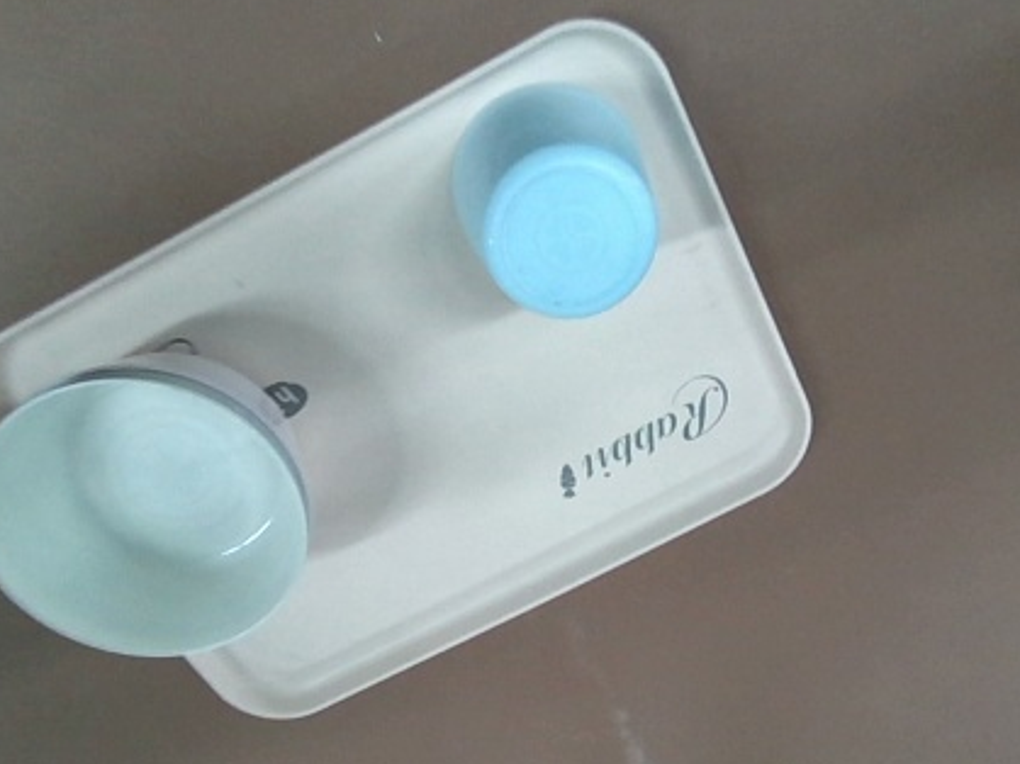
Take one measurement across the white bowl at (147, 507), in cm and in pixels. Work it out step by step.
Actual span ≈ 11.4 cm
Opposite edges: (102, 377), (172, 656)
Apparent span = √((172 − 102)² + (656 − 377)²) = 288 px
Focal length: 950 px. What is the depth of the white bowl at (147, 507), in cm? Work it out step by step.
Distance from the camera = focal length × actual span ÷ apparent span = 950 × 11.4 ÷ 288 = 37.6 cm
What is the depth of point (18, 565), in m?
0.357
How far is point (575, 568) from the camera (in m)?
0.450
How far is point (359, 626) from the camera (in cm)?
45.0
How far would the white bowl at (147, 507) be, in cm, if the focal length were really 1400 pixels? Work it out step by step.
Distance from the camera = focal length × actual span ÷ apparent span = 1400 × 11.4 ÷ 288 = 55.4 cm
